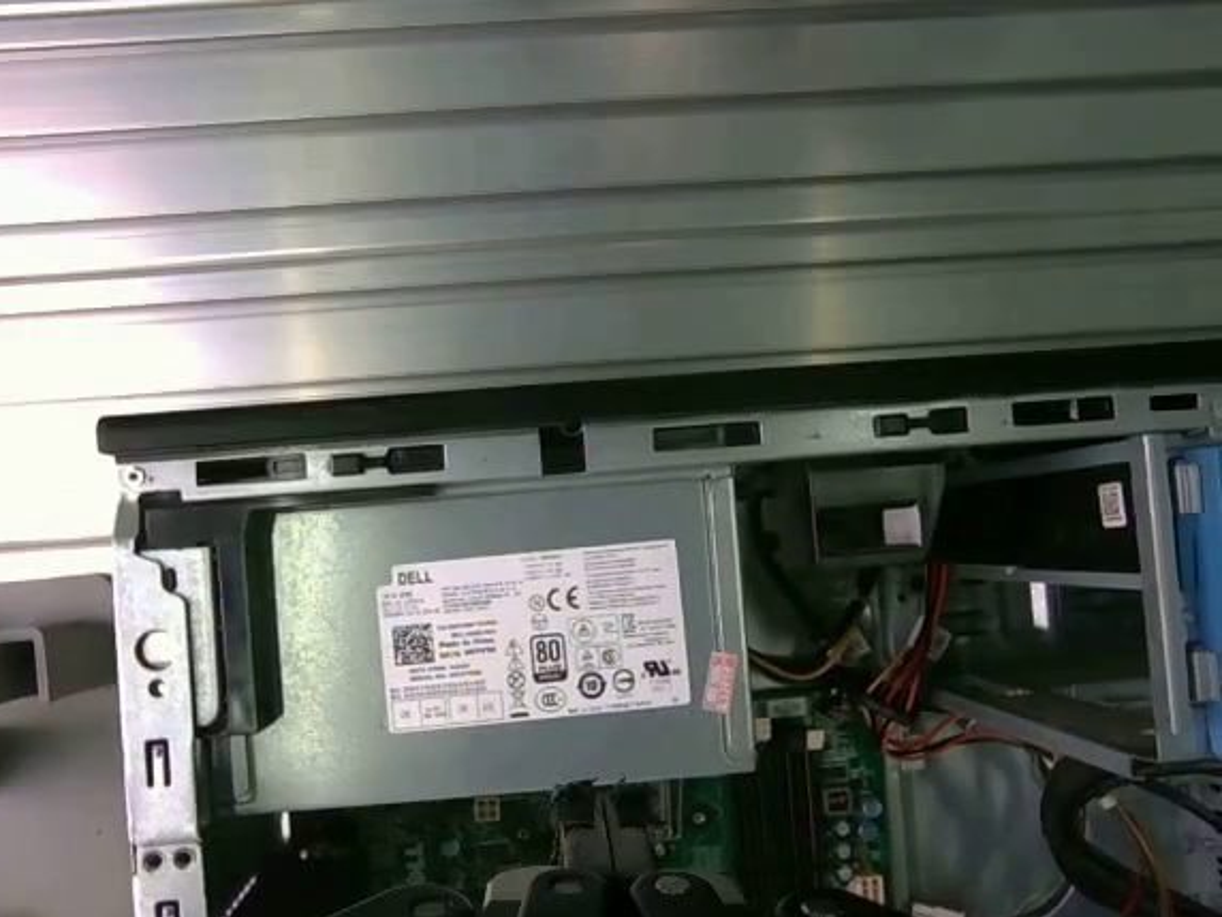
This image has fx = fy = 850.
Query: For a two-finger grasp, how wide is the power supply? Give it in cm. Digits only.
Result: 7.6
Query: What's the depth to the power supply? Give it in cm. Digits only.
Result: 21.5
